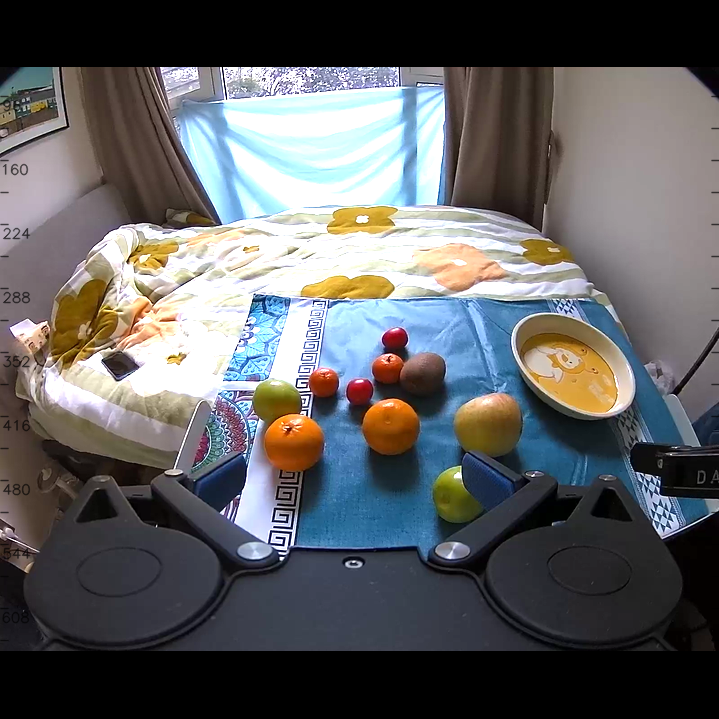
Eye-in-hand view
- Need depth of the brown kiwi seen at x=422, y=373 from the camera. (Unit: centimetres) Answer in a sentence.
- From the viewpoint of this photo, the brown kiwi seen at x=422, y=373 is 38.1 cm away.
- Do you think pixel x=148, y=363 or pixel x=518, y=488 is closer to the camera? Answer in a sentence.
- Of pixel x=148, y=363 and pixel x=518, y=488, the shallower in depth is pixel x=518, y=488.
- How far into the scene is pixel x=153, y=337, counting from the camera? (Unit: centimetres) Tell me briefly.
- The depth at pixel x=153, y=337 is 83.3 cm.
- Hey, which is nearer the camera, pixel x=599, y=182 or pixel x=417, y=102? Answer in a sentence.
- Of the two, pixel x=599, y=182 and pixel x=417, y=102, the one nearest the camera is pixel x=599, y=182.
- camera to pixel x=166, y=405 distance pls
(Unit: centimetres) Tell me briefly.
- Measured from the camera, pixel x=166, y=405 is 64.8 cm away.
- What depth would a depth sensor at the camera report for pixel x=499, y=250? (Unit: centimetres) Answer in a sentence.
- Relative to the camera, pixel x=499, y=250 sits at a depth of 103.2 cm.
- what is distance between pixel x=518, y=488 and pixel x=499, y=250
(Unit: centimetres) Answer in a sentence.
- Pixel x=499, y=250 lies at a distance from pixel x=518, y=488 of about 114.7 cm.
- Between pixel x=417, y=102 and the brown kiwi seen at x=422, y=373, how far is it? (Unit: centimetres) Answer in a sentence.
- A straight line from the brown kiwi seen at x=422, y=373 to pixel x=417, y=102 would be 153.7 cm long.
